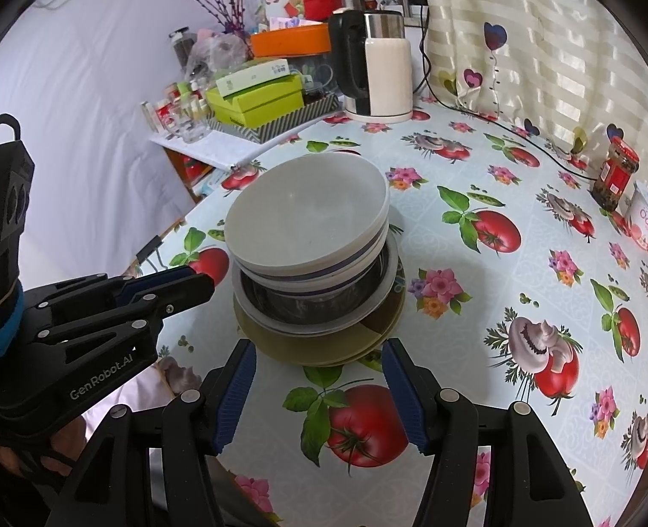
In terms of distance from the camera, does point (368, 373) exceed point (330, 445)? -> Yep
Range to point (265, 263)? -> 13.7 cm
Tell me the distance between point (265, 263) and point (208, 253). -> 20.6 cm
